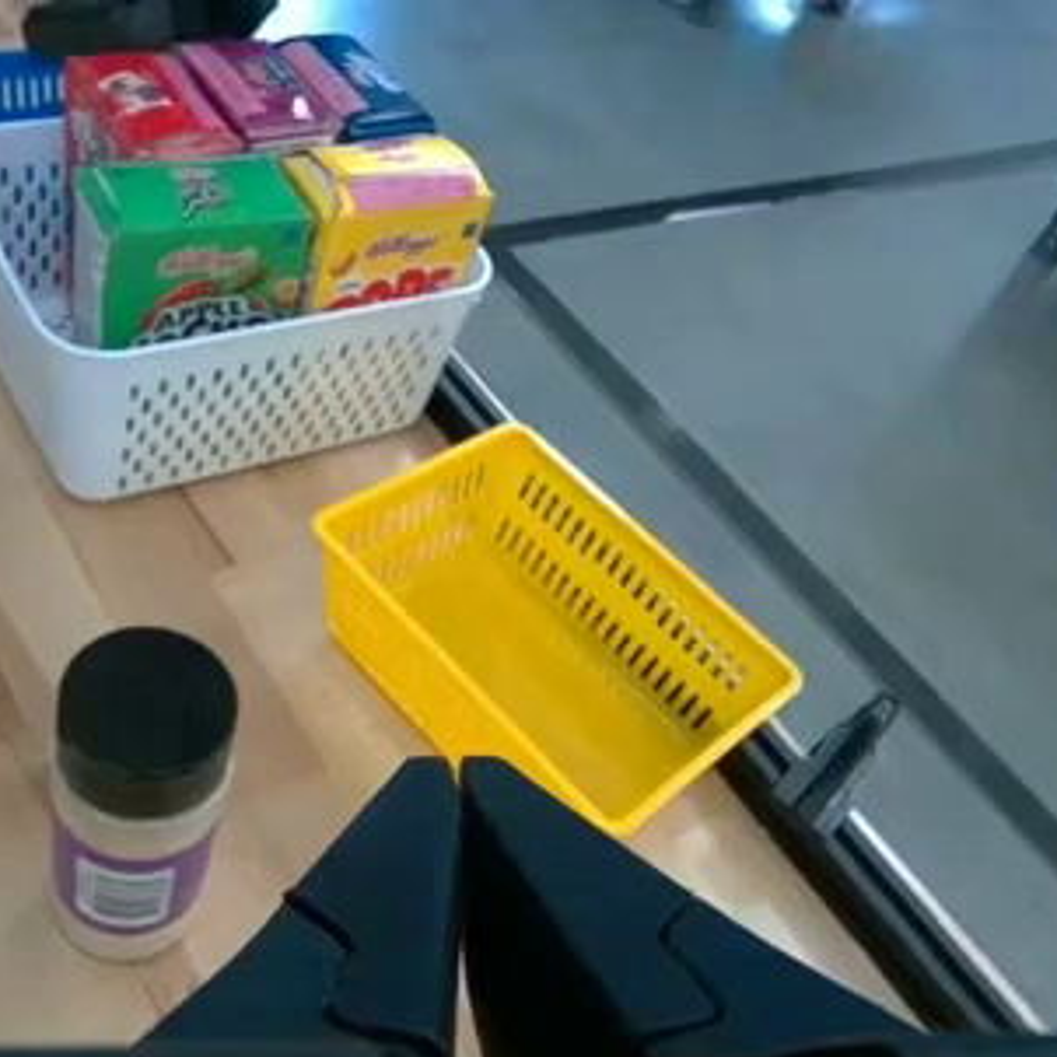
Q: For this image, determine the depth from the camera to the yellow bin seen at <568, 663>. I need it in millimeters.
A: 455 mm
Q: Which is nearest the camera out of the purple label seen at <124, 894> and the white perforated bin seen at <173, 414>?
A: the purple label
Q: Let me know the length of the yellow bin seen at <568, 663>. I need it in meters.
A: 0.16 m
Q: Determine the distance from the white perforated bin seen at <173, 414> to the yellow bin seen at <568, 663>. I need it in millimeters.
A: 180 mm
